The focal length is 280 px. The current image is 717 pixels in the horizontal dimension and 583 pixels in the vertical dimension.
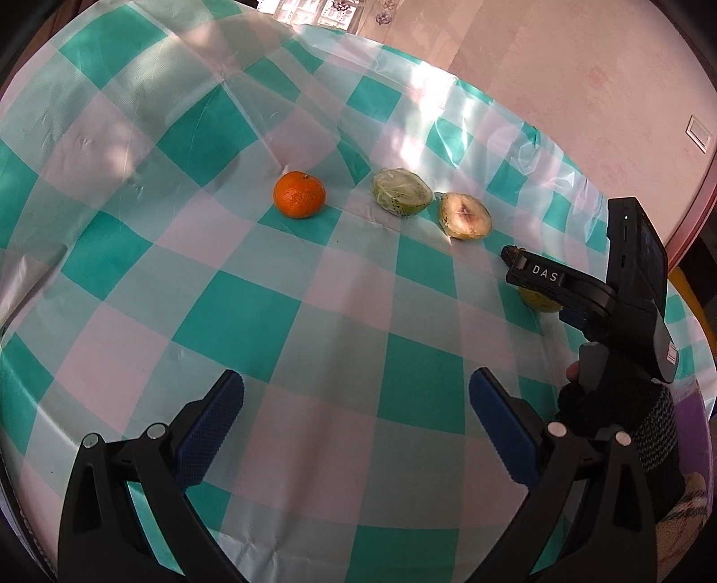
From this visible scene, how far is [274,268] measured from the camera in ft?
0.566

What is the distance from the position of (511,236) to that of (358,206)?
0.231 m

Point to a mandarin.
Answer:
[300, 194]

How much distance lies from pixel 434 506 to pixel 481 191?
374 mm

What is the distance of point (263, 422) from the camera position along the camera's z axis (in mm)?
111

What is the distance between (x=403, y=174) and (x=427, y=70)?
180 millimetres

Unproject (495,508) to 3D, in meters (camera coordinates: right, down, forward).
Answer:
(0.080, 0.123, 0.109)

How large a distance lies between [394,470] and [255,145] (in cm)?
22.6

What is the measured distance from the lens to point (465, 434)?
13.8 centimetres

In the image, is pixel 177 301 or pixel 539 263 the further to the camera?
pixel 539 263

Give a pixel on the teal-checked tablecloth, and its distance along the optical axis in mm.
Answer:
(314,278), 179 mm

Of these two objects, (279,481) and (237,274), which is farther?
(237,274)

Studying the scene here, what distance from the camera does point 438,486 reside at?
11.3 cm

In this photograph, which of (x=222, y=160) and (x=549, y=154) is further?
(x=549, y=154)

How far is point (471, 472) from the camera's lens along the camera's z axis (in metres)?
0.123

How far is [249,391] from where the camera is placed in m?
0.118

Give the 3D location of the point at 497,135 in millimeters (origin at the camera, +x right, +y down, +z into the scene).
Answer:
(195, -222, 301)

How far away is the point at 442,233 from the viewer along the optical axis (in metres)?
0.283

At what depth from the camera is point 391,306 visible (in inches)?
7.29
